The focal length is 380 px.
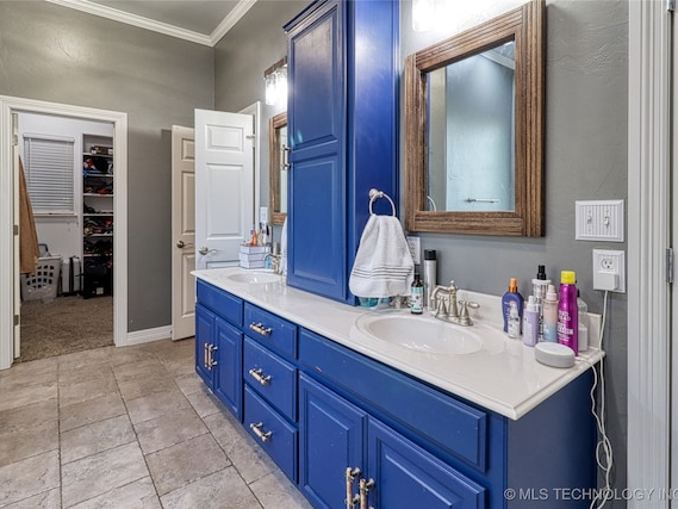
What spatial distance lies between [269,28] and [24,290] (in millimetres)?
4979

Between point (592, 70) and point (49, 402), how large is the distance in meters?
3.30

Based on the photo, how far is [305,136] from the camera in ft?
6.16

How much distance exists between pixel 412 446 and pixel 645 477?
2.16 ft

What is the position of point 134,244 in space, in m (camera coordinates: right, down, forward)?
(-1.91, -0.09, 3.51)

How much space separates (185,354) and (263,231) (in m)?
1.35

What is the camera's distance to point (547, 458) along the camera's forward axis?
933 mm

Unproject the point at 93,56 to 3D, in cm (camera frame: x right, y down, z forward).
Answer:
(-213, -172, 327)

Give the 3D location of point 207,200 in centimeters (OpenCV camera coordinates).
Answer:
(-108, -44, 310)

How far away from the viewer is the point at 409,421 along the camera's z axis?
99 centimetres

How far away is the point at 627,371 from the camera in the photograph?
41.6 inches

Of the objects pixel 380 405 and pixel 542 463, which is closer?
pixel 542 463

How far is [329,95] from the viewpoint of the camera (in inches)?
66.5

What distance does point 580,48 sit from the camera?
3.71ft

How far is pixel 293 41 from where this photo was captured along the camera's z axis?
196cm

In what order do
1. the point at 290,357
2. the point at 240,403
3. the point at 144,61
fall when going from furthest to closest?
the point at 144,61 > the point at 240,403 > the point at 290,357

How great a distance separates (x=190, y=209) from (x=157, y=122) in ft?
2.89

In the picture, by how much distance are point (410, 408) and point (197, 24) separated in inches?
154

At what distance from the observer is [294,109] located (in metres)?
1.97

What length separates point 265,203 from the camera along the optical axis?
2.99 m

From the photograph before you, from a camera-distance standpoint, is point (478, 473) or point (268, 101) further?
point (268, 101)

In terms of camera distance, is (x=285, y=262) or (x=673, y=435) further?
(x=285, y=262)

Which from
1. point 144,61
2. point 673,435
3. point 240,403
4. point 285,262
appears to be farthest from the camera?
point 144,61
